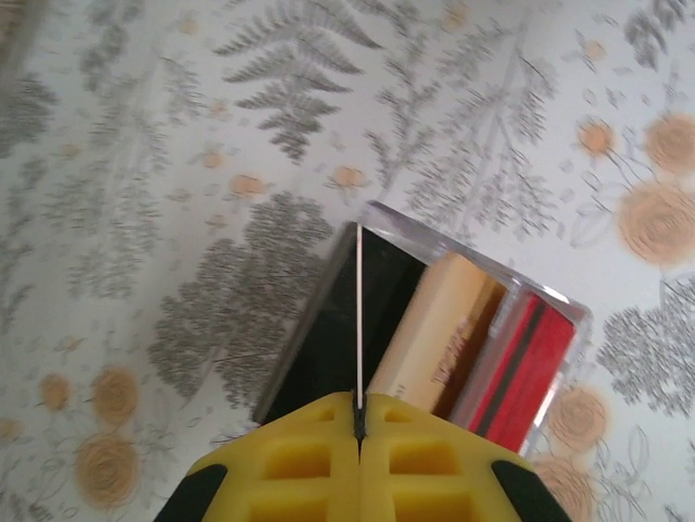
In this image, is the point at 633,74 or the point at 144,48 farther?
the point at 144,48

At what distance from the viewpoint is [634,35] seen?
0.223 m

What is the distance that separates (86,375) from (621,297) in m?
0.297

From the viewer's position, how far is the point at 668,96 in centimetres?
21.7

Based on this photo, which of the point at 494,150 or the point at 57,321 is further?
the point at 57,321

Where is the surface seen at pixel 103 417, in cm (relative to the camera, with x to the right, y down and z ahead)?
(-14.3, 9.0, 24.2)

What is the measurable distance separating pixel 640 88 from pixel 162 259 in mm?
278

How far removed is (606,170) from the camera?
0.714ft

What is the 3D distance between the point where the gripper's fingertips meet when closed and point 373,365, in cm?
7.4

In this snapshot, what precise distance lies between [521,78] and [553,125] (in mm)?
31

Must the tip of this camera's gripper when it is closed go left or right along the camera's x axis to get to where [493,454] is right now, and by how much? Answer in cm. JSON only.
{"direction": "right", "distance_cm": 2.0}

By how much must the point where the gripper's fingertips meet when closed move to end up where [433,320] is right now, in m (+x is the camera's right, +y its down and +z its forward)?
(0.031, -0.011, 0.076)

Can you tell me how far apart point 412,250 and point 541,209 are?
0.093 metres

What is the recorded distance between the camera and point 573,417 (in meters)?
0.207

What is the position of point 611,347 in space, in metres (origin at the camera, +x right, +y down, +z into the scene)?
(0.130, 0.043, 0.208)

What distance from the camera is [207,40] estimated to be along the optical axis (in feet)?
0.847

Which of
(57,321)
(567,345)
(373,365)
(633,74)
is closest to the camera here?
(373,365)

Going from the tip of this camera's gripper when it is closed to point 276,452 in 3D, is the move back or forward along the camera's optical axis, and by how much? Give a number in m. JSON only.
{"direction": "back", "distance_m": 0.024}

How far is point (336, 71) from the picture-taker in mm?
244

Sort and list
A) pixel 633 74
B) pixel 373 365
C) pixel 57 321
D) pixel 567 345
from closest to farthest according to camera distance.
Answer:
pixel 373 365 < pixel 567 345 < pixel 633 74 < pixel 57 321

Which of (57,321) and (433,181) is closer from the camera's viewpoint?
(433,181)

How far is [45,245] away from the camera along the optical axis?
259mm

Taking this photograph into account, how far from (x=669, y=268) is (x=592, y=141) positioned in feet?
0.243

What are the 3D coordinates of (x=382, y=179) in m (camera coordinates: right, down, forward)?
(0.017, -0.045, 0.234)

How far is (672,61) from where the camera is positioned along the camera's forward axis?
219 mm

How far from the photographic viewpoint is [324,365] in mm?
164

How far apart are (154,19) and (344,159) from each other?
15.7cm
